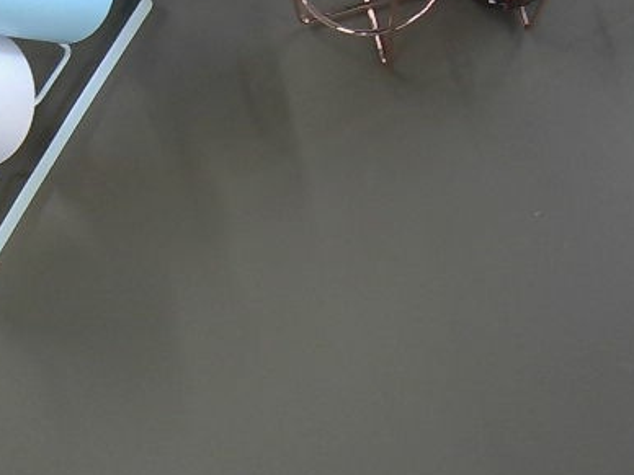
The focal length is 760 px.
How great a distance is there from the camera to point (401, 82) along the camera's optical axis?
0.475 metres

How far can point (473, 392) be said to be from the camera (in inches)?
17.49

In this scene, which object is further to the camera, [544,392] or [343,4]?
[343,4]

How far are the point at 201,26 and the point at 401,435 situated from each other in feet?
0.932

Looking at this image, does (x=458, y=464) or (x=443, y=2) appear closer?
(x=458, y=464)

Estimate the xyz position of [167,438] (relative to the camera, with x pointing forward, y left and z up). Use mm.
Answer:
(454, 89, -120)

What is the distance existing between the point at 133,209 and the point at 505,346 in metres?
0.242

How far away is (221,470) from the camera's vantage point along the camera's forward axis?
449 millimetres

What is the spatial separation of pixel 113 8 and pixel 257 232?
0.173m

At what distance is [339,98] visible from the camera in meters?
0.477

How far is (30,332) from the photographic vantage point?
0.470 metres

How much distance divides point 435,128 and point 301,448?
21.0 centimetres

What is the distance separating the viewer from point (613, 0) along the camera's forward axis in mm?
472

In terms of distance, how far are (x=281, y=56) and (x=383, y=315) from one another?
0.578 ft

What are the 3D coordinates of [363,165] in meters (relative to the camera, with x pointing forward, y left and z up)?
(0.469, -0.029, 0.044)

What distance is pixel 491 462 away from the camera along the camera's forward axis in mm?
438

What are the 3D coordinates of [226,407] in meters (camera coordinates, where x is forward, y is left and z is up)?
(0.454, 0.054, -0.102)

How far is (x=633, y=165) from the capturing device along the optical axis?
45.6cm

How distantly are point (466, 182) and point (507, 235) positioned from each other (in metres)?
0.041

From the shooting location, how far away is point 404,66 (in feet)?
1.563

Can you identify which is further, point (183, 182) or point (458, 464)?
point (183, 182)
